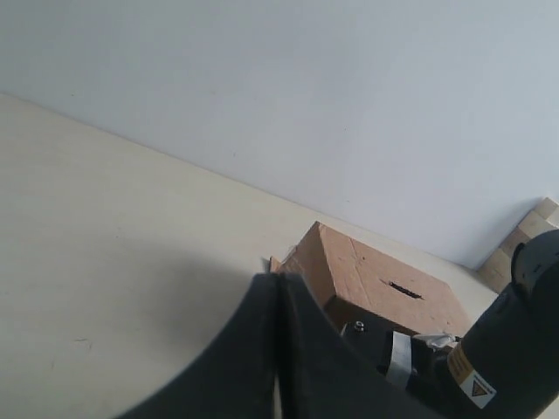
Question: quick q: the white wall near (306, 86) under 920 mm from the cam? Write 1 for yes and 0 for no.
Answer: 1

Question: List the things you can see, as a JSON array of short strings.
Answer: ["pale grey wall", "beige surface", "brown cardboard box", "brown box-like object at the right edge", "black gripper parts"]

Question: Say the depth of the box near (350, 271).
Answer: About 430 mm

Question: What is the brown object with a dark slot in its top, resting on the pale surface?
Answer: A cardboard box

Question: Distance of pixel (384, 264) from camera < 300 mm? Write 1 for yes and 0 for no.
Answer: 0

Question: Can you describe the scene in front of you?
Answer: I see a mostly empty beige surface in front of a plain pale grey wall. A brown cardboard box sits toward the right, with another brown, box-like object partly visible at the right edge. Dark parts that look like my gripper fill the lower right of the view.

